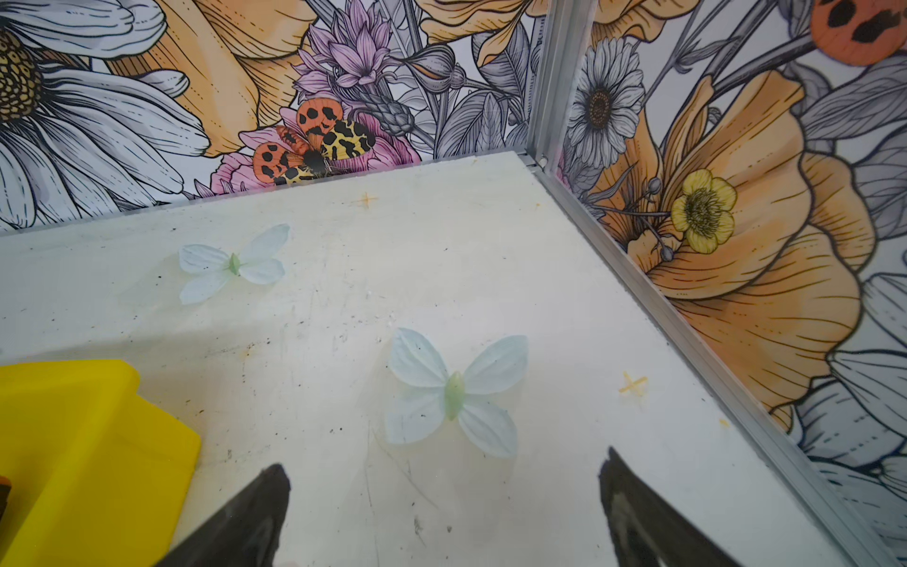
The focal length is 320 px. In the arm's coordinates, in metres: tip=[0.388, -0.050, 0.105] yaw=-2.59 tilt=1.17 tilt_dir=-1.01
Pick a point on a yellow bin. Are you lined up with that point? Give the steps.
Yellow bin: at (99, 455)
Where the gripper would land if lowered straight down: (448, 526)
Error right in the image: about -0.144 m
Error up in the image: about 0.017 m
Image right, in the arm's axes = (cos(yaw), sin(yaw)) = (cos(-2.59), sin(-2.59)) = (-0.852, -0.524)
Image up, in the arm's axes = (-sin(yaw), cos(yaw)) = (0.524, -0.852)
Move = error right * image right + error up * image up = -0.144 * (-0.852, -0.524) + 0.017 * (0.524, -0.852) = (0.132, 0.061) m
New position = tip + move = (0.388, -0.050) + (0.132, 0.061) = (0.520, 0.011) m
Distance to move = sqrt(0.132^2 + 0.061^2) = 0.145 m
Lined up (within 0.02 m)? 0.145 >= 0.02, so no
